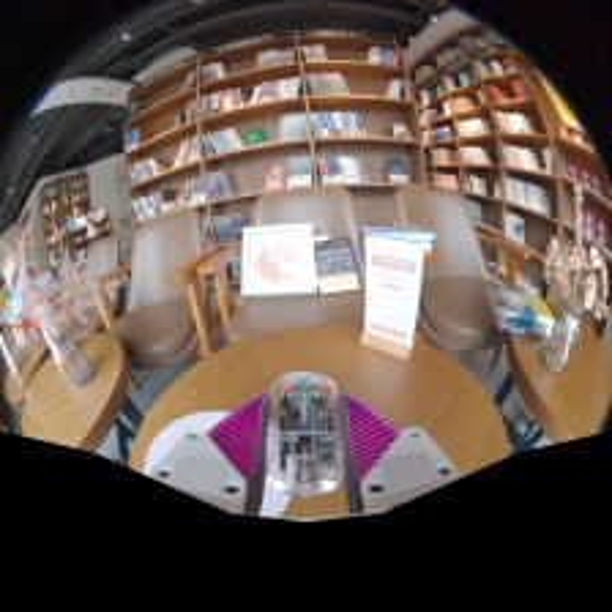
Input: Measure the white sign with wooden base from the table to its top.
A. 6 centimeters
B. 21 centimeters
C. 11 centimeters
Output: B. 21 centimeters
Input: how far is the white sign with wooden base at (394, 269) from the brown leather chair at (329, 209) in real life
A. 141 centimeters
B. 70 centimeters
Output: B. 70 centimeters
